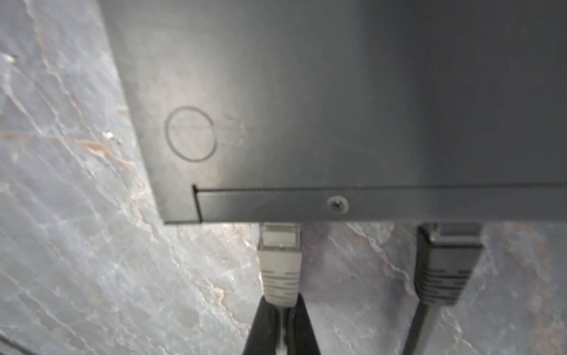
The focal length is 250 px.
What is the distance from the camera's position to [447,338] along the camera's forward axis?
105mm

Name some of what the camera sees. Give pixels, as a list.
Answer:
- dark plug (448, 261)
- grey plug (280, 261)

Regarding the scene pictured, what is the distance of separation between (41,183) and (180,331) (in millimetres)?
83

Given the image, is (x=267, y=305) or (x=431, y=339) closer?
(x=267, y=305)

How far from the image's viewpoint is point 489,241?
0.275ft

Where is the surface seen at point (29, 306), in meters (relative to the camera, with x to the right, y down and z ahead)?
(-0.126, 0.059, 0.122)

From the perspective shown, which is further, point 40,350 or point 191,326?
point 40,350

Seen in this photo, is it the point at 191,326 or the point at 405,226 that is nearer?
the point at 405,226

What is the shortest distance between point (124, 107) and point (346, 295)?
0.10 m

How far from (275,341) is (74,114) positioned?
3.59 inches

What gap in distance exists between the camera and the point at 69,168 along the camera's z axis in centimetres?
8.6

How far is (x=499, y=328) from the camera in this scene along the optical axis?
0.10 metres

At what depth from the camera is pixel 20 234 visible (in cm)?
10.2

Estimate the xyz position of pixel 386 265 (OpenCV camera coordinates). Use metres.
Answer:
(0.037, 0.029, 0.091)

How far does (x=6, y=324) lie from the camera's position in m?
0.13

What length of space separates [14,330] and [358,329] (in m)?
0.18

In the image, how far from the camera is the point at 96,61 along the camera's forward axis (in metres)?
0.07

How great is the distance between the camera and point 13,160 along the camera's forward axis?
0.09 meters
